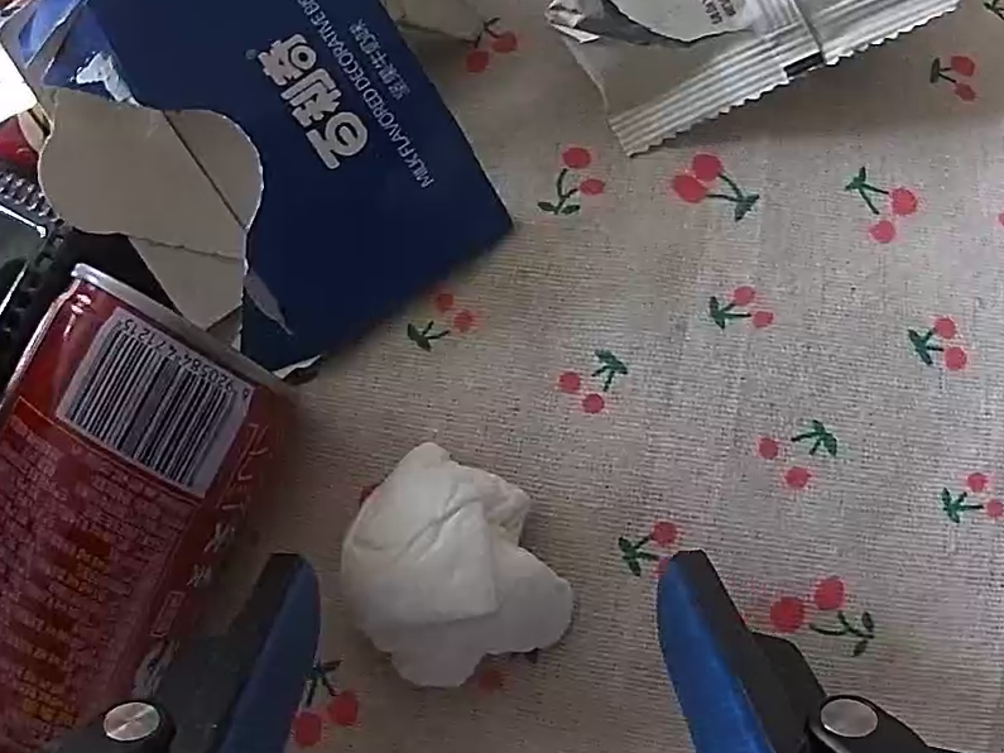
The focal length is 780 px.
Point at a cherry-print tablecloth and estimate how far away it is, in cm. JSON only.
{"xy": [930, 369], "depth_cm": 13.1}
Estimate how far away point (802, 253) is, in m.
0.144
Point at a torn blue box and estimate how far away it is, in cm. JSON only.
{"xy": [286, 104], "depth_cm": 13.9}
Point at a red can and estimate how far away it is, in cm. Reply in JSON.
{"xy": [83, 508], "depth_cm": 11.1}
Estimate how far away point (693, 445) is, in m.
0.137
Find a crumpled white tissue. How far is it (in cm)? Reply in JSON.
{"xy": [456, 578], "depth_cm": 12.1}
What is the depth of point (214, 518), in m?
0.127
